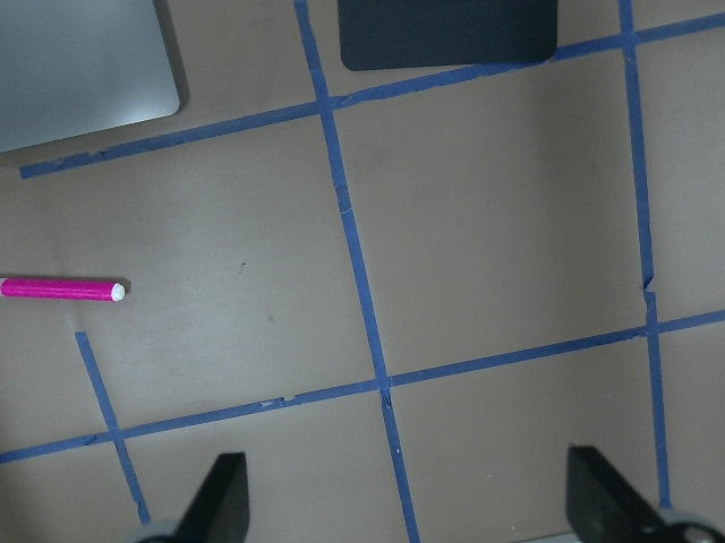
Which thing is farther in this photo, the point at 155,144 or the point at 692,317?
the point at 692,317

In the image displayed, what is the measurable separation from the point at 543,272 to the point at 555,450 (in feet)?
0.57

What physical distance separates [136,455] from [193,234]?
216 millimetres

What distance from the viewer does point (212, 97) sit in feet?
1.34

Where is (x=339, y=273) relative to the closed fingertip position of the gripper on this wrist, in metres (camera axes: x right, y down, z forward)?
(-0.036, -0.056, 0.282)

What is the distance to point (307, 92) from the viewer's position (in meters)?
0.41

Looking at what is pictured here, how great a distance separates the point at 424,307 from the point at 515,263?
0.09m

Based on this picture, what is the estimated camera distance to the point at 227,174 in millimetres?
421

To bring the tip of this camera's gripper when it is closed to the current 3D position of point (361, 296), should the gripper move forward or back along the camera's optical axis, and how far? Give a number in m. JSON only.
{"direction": "forward", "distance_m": 0.287}

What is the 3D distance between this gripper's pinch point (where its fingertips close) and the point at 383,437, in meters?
0.33

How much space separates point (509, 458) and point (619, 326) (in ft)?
0.51

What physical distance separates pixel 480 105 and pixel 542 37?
6.7 cm

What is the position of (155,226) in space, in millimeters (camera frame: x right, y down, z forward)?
(-176, -34, 430)

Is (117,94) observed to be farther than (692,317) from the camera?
No

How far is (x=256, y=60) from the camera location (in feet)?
1.32

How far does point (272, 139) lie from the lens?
1.363 ft

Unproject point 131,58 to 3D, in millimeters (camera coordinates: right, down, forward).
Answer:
(-179, -158, 394)

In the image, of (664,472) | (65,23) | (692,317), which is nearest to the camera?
(65,23)

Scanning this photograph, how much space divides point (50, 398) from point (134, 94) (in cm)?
27.9

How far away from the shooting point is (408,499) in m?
0.49

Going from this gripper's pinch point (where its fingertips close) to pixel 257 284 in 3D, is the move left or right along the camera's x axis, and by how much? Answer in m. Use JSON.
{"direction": "left", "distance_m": 0.105}

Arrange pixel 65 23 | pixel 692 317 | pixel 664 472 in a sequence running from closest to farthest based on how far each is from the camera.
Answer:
pixel 65 23
pixel 692 317
pixel 664 472

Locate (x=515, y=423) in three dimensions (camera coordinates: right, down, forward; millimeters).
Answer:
(133, 142, 476)

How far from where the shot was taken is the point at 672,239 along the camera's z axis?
0.44 m

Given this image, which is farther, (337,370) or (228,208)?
(337,370)

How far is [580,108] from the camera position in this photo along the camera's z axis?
41.2 cm

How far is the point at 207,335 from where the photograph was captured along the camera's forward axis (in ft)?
1.49
